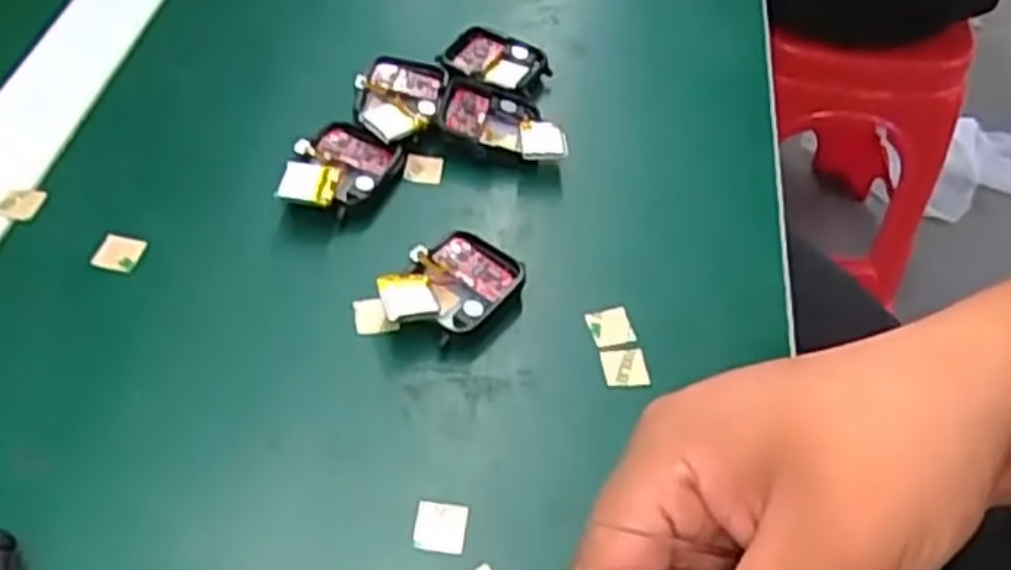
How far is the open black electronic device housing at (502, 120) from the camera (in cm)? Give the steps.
Opposite edges: (442, 106), (568, 148)
True size ≈ 5.8 cm
Apparent size = √((568 - 442)² + (148 - 106)²) = 133 px
Focal length ≈ 930 px
Distance = focal length × true size / apparent size = 930 × 5.8 / 133 = 40.6 cm
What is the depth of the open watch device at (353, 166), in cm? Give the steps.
Opposite edges: (285, 164), (403, 163)
True size ≈ 4.8 cm
Apparent size = √((403 - 285)² + (164 - 163)²) = 118 px
Distance = focal length × true size / apparent size = 930 × 4.8 / 118 = 37.8 cm
